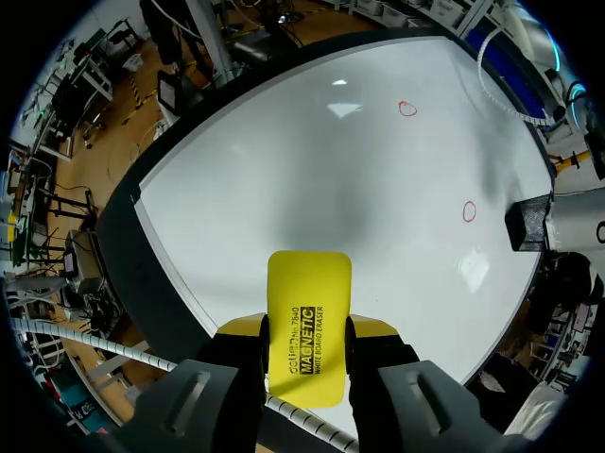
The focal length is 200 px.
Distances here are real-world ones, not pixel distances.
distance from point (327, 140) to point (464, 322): 31.3 centimetres
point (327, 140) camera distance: 21.3 centimetres
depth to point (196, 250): 20.0 centimetres
